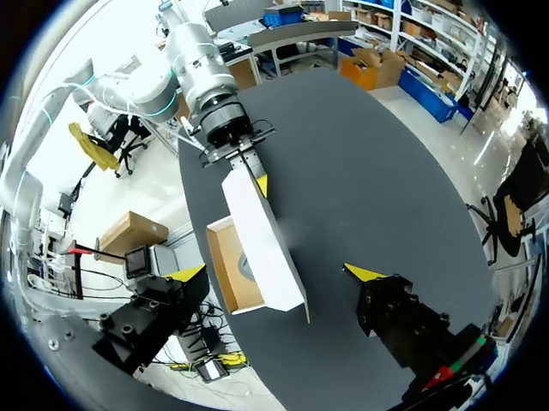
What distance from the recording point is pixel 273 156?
459 millimetres

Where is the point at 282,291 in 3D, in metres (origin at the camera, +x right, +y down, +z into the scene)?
(0.006, 0.088, 0.171)

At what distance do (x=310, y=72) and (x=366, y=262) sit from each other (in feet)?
2.412

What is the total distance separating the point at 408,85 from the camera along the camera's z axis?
1354 mm

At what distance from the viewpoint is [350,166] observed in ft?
1.347

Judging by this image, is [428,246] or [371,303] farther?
[428,246]

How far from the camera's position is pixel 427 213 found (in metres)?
0.328

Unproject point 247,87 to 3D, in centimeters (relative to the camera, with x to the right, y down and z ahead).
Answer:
(-25.2, -102.5, 131.1)

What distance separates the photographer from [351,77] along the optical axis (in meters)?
1.512

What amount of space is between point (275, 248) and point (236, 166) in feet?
0.553

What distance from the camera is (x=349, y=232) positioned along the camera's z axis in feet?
1.169

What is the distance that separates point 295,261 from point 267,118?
16.74 inches

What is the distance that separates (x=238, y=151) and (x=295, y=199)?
179mm

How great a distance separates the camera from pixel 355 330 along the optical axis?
0.910 feet

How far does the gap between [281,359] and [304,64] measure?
2596mm

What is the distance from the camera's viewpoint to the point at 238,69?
3.674 ft

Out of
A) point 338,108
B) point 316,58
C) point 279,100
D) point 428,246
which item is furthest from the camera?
point 316,58

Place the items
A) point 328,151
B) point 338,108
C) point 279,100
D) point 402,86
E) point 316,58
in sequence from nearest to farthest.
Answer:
point 328,151 < point 338,108 < point 279,100 < point 402,86 < point 316,58

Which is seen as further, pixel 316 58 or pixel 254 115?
pixel 316 58

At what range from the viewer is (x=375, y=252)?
12.99 inches

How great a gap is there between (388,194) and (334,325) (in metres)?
0.313

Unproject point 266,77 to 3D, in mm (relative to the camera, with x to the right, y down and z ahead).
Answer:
(-126, -1588, 1822)

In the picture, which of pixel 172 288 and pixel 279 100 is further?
pixel 279 100
